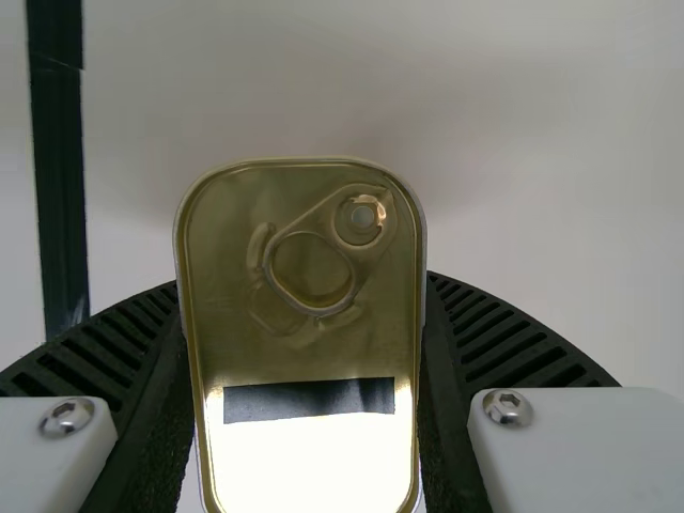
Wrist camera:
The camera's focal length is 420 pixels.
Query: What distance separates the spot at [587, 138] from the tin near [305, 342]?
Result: Approximately 6.1 inches
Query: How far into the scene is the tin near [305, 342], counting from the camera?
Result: Approximately 3.6 inches
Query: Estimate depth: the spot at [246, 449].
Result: Approximately 3.7 inches
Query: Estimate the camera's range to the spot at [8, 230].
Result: Approximately 6.4 inches
